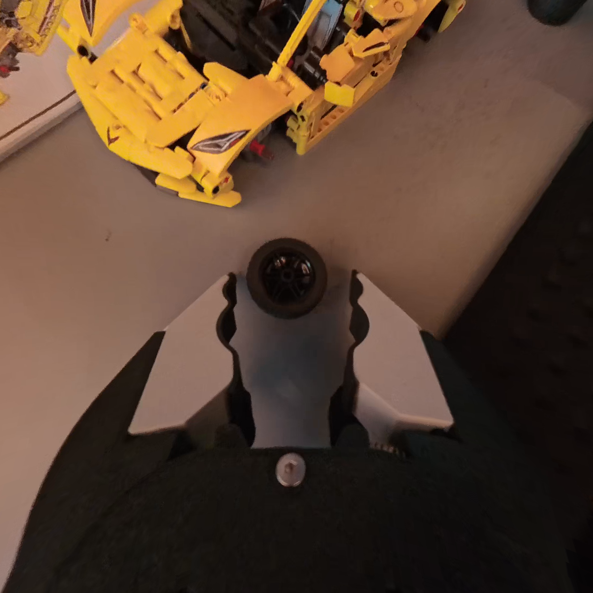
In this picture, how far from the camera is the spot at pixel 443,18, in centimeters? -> 19.7 centimeters
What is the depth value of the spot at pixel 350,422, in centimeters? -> 14.5 centimeters
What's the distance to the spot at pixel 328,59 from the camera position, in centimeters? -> 14.2 centimeters
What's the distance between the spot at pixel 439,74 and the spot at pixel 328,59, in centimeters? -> 12.2 centimeters
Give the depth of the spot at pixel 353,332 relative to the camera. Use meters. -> 0.114 meters
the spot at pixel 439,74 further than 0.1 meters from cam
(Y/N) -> Y
